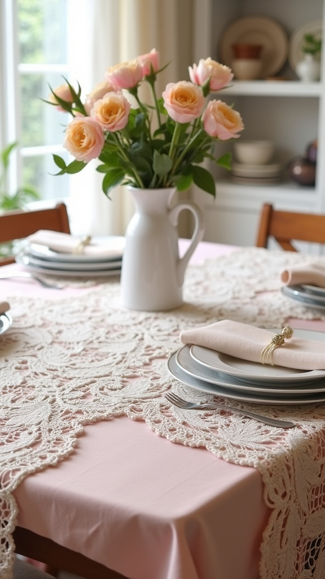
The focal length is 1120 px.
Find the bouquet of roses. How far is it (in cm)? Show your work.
Position in the image: (148, 125)
Endpoints: (66, 130), (241, 120)
Apparent size = sqrt((241 - 66)^2 + (130 - 120)^2) = 175 px
Physical size: about 33.9 cm
Distance = focal length * physical size / apparent size = 1120 * 33.9 / 175 = 217.0 cm
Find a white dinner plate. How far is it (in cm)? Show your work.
Position in the image: (66, 264)
Endpoints: (16, 260), (119, 267)
Apparent size = sqrt((119 - 16)^2 + (267 - 260)^2) = 103 px
Physical size: about 23.2 cm
Distance = focal length * physical size / apparent size = 1120 * 23.2 / 103 = 252.3 cm
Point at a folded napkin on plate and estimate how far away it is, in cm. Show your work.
Position in the image: (75, 242)
Endpoints: (27, 237), (121, 250)
Apparent size = sqrt((121 - 27)^2 + (250 - 237)^2) = 95 px
Physical size: about 21.7 cm
Distance = focal length * physical size / apparent size = 1120 * 21.7 / 95 = 255.8 cm
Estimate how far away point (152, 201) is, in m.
2.206
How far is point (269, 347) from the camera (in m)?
1.881
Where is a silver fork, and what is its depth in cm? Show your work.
Position in the image: (215, 406)
Endpoints: (165, 396), (294, 426)
Apparent size = sqrt((294 - 165)^2 + (426 - 396)^2) = 132 px
Physical size: about 21.2 cm
Distance = focal length * physical size / apparent size = 1120 * 21.2 / 132 = 179.9 cm
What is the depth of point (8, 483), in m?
1.596
